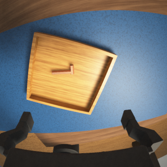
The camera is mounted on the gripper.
Prompt: At what distance from the camera does the surface at [127, 141] appear? Give it in inches.
Response: 78.2 inches

Prompt: Depth to the tray at [67, 86], please. Give it in inches.
Response: 8.6 inches

Prompt: What is the depth value of the surface at [114, 109]? Give it in inches.
Response: 10.2 inches

Prompt: Which is farther from the spot the photo was taken from, the surface at [108, 87] or the hex key at [65, 71]?
Response: The surface at [108, 87]

Prompt: How much is the distance from the hex key at [65, 71] to the surface at [127, 141]? Give it in inches.
Response: 92.2 inches

Prompt: I want the one farther from the camera, the surface at [140, 18] or the surface at [108, 88].
Response: The surface at [108, 88]

Prompt: What's the camera's distance to the surface at [12, 14]? Give it in inches.
Response: 5.8 inches

Prompt: how far away is the surface at [95, 14] from the camera in this shot
Give it in inches.
Response: 6.4 inches

